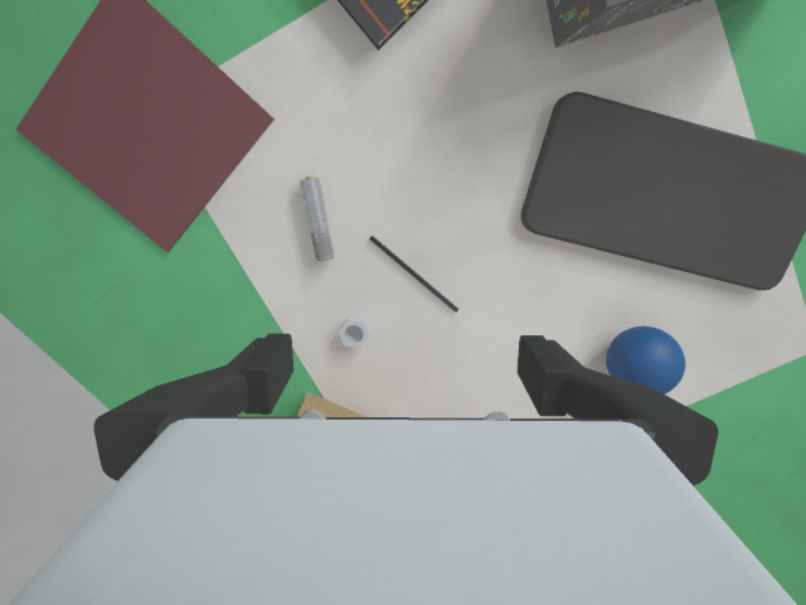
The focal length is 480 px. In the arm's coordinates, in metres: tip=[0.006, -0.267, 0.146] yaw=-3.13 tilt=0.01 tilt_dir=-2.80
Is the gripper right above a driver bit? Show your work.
Driver bit: at (413, 274)
Going straight down, the gripper lands at: (404, 263)
Gap right in the image: about 0.006 m
Gap up in the image: about -0.006 m
Image right, in the arm's axes = (cos(yaw), sin(yaw)) = (cos(-3.13), sin(-3.13)) = (-1.000, -0.012)
Image up, in the arm's axes = (-sin(yaw), cos(yaw)) = (0.012, -1.000)
Move = gap right * image right + gap up * image up = 0.006 * (-1.000, -0.012) + (-0.006) * (0.012, -1.000) = (-0.006, 0.006) m
Goal = tip + move = (0.006, -0.267) + (-0.006, 0.006) = (0.000, -0.261) m
Length of the move = sqrt((-0.006)^2 + 0.006^2) = 0.008 m
Lined up (within 0.02 m)? 0.008 < 0.02, so yes
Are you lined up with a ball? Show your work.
Ball: at (646, 358)
Going straight down, the gripper lands at: (404, 263)
Gap right in the image: about 0.128 m
Gap up in the image: about -0.043 m
Image right, in the arm's axes = (cos(yaw), sin(yaw)) = (cos(-3.13), sin(-3.13)) = (-1.000, -0.012)
Image up, in the arm's axes = (-sin(yaw), cos(yaw)) = (0.012, -1.000)
Move = gap right * image right + gap up * image up = 0.128 * (-1.000, -0.012) + (-0.043) * (0.012, -1.000) = (-0.129, 0.041) m
Goal = tip + move = (0.006, -0.267) + (-0.129, 0.041) = (-0.123, -0.226) m
Length of the move = sqrt((-0.129)^2 + 0.041^2) = 0.135 m
Lined up (within 0.02 m)? 0.135 >= 0.02, so no
